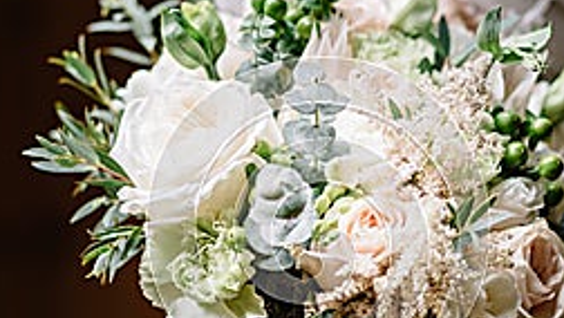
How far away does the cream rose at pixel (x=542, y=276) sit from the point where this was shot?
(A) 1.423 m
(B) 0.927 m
A
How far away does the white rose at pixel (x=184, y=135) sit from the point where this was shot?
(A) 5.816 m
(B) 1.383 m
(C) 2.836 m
B
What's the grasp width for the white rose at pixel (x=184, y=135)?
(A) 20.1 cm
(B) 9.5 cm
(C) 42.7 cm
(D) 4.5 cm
B
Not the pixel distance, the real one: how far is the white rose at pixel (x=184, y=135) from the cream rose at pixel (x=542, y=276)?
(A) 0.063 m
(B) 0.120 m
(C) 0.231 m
C
